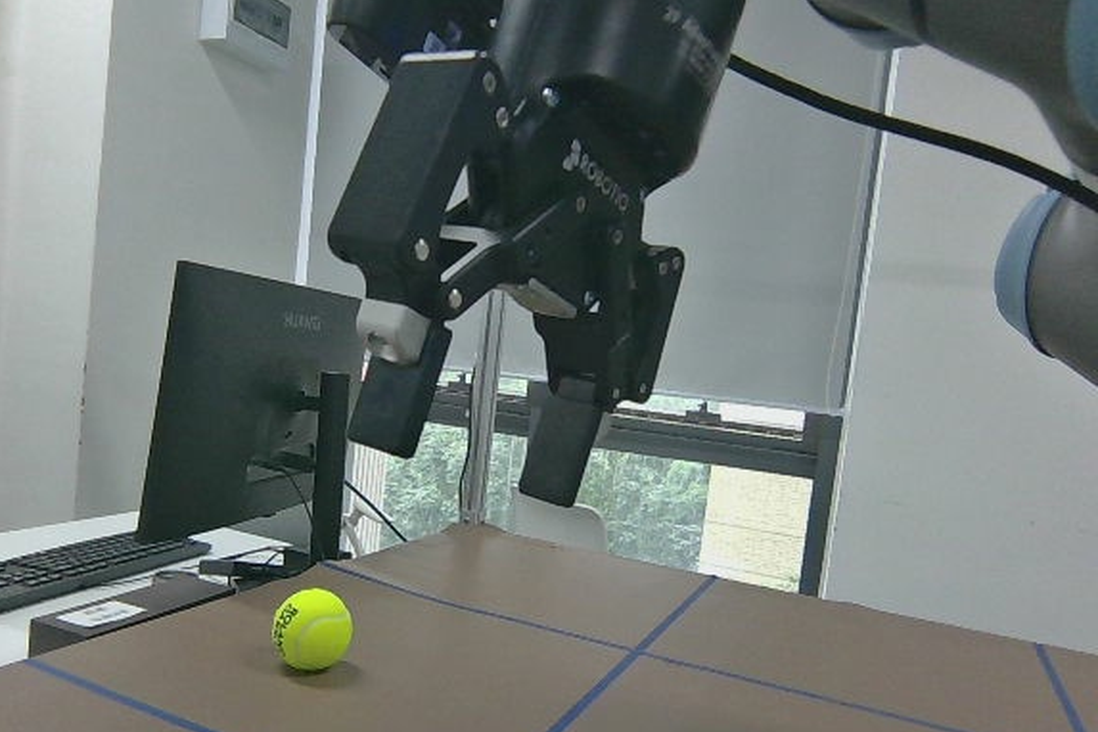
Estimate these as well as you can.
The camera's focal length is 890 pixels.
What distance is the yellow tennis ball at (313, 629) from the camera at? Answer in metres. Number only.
0.747
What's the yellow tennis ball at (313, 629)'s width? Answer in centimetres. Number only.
6.8
